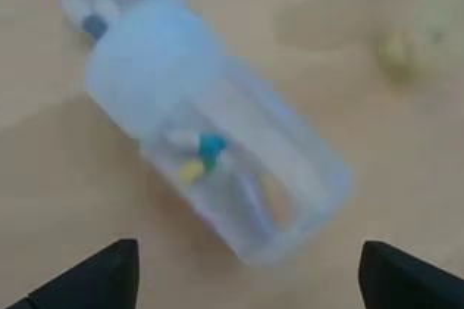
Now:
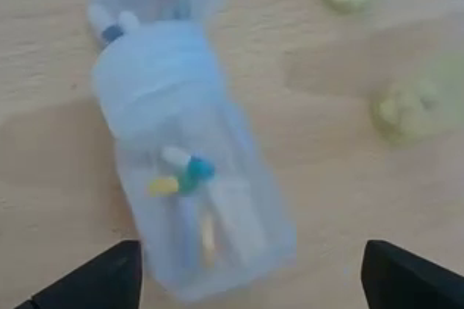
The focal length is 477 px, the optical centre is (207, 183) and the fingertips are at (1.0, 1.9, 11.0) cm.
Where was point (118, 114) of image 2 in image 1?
[120, 106]
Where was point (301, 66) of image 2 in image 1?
[297, 21]
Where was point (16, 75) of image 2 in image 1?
[2, 84]
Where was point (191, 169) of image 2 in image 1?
[204, 150]
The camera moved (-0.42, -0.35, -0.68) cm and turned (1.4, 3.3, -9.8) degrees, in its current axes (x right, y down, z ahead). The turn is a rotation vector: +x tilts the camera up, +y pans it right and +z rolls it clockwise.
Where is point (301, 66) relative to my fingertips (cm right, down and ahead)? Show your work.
In image 1: (297, 21)
Lens distortion: small
With the camera's turn undone = (297, 21) rotated by (-1.4, -3.3, 9.8) degrees = (293, 50)
Parallax in y = 50 − 66 = -16 px
Pixels from centre = 50 − 183 = -133 px
Depth = (focal length × move down − pixels from centre × move ahead) ÷ parallax = (477 × (-0.35) − (-133) × (-0.68)) ÷ (-16) = (-166.95 − 90.44) ÷ (-16) = -257.39 ÷ (-16) = 16.1 cm
Right of the camera = (x − centre x) × depth ÷ focal length = (301 − 207) × 16.1 ÷ 477 = 3.2 cm
Down from the camera = (y − centre y) × depth ÷ focal length = (66 − 183) × 16.1 ÷ 477 = -3.9 cm
From the fingertips = (right, down, depth) − fingertips = (3.2, -3.9, 16.1) − (1.0, 1.9, 11.0) = (2.2, -5.8, 5.1) cm
Is that point where the fingertips would close? no
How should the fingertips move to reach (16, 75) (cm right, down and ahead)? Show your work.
In image 1: (2, 84)
Lens distortion: small
With the camera's turn undone = (2, 84) rotated by (-1.4, -3.3, 9.8) degrees = (-10, 57)
Parallax in x = -10 − 16 = -26 px
Pixels from centre = -10 − 207 = -217 px
Depth = (focal length × move right − pixels from centre × move ahead) ÷ parallax = (477 × (-0.42) − (-217) × (-0.68)) ÷ (-26) = (-200.34 − 147.56) ÷ (-26) = -347.9 ÷ (-26) = 13.4 cm
Right of the camera = (x − centre x) × depth ÷ focal length = (16 − 207) × 13.4 ÷ 477 = -5.4 cm
Down from the camera = (y − centre y) × depth ÷ focal length = (75 − 183) × 13.4 ÷ 477 = -3.0 cm
From the fingertips = (right, down, depth) − fingertips = (-5.4, -3.0, 13.4) − (1.0, 1.9, 11.0) = (-6.4, -4.9, 2.4) cm
Is that point where the fingertips would close? no
